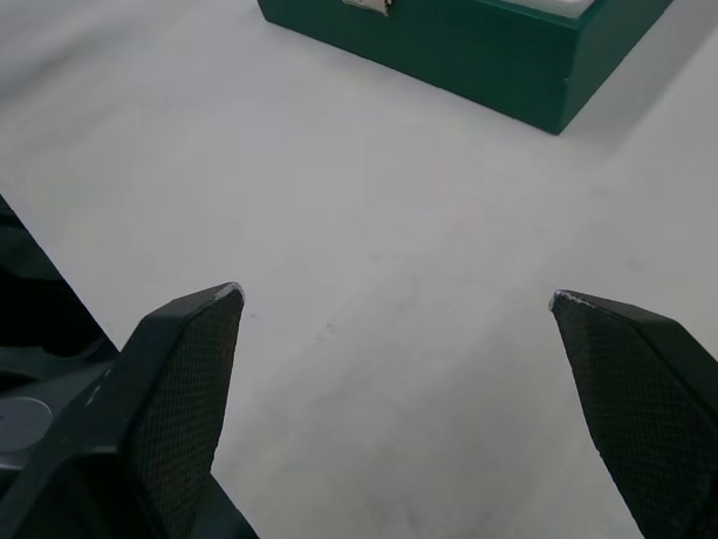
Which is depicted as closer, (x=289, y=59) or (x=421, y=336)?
(x=421, y=336)

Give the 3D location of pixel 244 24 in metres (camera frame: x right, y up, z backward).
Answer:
(-0.083, 0.176, -0.325)

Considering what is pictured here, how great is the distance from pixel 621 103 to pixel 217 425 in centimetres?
22.3

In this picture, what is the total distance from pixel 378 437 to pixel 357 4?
0.210 m

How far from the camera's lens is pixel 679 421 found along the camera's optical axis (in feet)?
0.208

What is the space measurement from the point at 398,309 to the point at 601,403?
0.107 meters

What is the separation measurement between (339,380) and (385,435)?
0.028 metres

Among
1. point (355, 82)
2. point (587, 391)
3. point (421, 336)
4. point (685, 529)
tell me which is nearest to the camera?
point (685, 529)

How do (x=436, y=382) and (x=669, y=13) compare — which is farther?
(x=669, y=13)

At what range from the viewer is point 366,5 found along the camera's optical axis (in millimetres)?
230

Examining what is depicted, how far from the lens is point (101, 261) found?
9.45 inches

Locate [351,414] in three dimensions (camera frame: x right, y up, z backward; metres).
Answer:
(-0.003, -0.054, -0.170)

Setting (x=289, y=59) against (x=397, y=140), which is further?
(x=289, y=59)

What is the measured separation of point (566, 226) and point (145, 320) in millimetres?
166

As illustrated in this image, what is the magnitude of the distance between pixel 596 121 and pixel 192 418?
21.5 centimetres

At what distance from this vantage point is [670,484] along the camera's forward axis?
0.065 metres

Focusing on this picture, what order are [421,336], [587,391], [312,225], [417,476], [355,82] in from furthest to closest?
1. [355,82]
2. [312,225]
3. [421,336]
4. [417,476]
5. [587,391]

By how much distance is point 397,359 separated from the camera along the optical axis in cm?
17.6

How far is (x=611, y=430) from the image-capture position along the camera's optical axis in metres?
0.080

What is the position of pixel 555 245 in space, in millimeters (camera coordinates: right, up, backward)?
(80, 10, -183)

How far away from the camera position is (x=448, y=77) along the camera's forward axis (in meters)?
0.235

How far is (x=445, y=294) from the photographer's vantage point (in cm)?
18.5

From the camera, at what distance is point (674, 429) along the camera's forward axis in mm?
65
